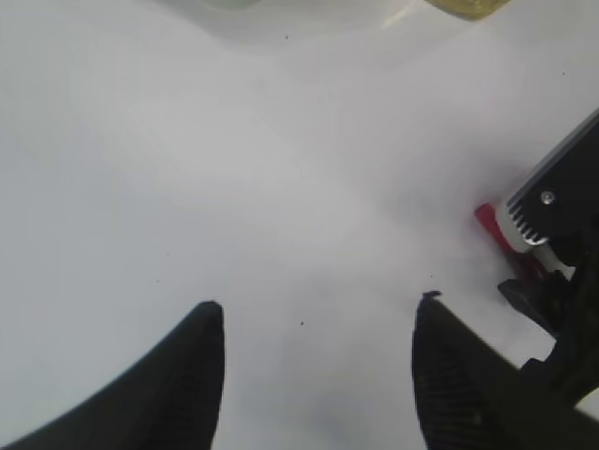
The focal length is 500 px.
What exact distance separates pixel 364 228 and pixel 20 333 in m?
0.208

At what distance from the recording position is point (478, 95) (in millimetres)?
316

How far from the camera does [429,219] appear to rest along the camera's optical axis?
1.034 feet

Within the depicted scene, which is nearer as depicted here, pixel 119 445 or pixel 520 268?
pixel 119 445

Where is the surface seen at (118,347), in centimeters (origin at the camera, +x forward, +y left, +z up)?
(29.8, 10.5, -7.1)

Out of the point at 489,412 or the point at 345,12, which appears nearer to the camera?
the point at 489,412

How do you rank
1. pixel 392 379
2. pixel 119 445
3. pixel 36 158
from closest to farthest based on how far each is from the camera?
pixel 119 445 < pixel 36 158 < pixel 392 379

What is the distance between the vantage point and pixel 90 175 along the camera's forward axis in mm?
293

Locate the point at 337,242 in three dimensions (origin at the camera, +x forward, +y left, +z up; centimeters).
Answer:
(31.0, -2.3, -1.1)

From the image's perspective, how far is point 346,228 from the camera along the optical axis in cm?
31.0

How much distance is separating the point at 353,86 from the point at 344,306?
0.450 feet

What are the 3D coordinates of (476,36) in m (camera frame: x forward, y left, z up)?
(0.314, -0.113, 0.120)

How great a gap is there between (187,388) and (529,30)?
1.055ft

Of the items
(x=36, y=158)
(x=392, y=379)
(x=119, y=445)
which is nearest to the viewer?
(x=119, y=445)

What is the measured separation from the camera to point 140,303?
299 millimetres

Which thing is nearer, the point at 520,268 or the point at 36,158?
the point at 36,158

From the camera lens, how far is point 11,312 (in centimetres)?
29.2

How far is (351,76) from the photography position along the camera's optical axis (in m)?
0.307

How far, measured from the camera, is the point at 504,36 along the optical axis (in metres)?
0.316

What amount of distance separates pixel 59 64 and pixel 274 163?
0.440ft

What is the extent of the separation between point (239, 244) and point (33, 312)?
121mm

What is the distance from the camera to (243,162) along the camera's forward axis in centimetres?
30.2

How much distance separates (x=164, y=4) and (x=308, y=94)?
9.9 cm
